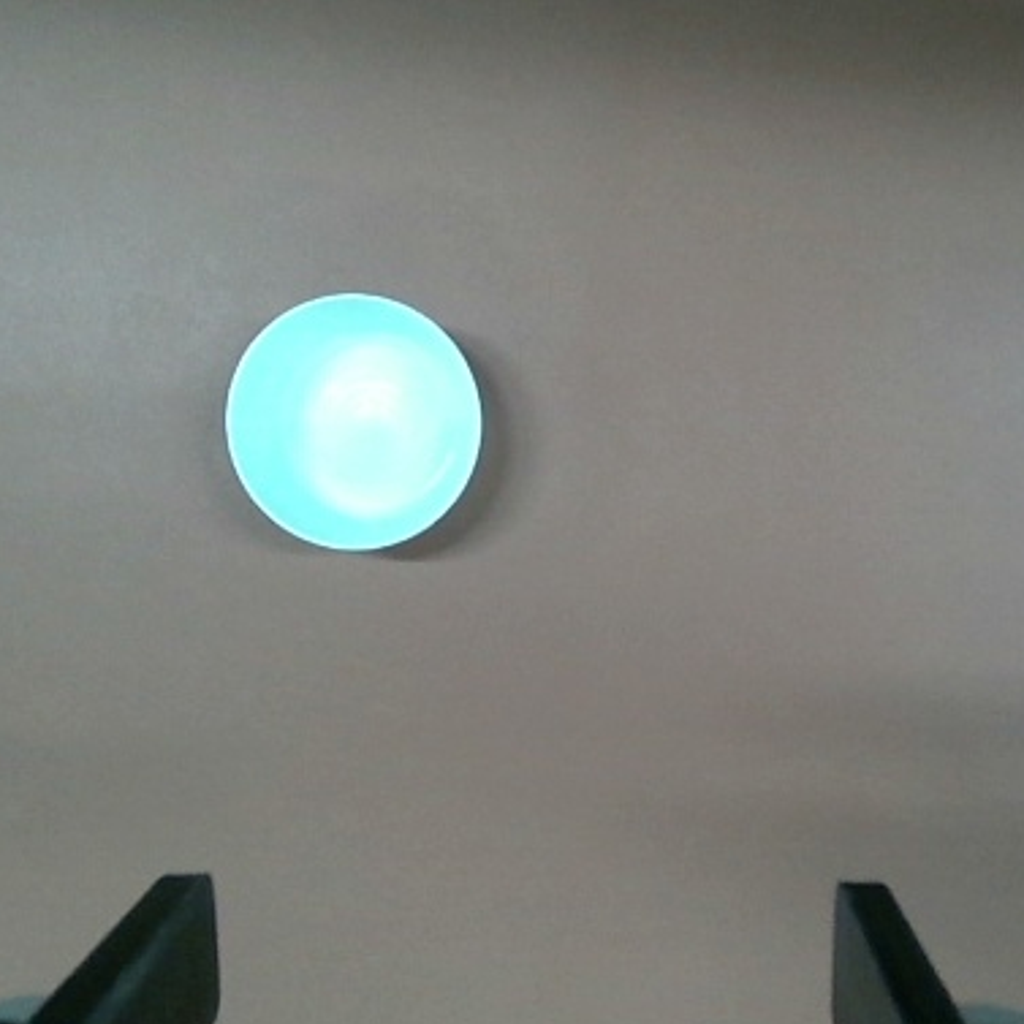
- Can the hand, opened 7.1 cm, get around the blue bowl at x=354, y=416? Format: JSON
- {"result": false}
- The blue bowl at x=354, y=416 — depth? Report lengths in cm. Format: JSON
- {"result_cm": 53.0}
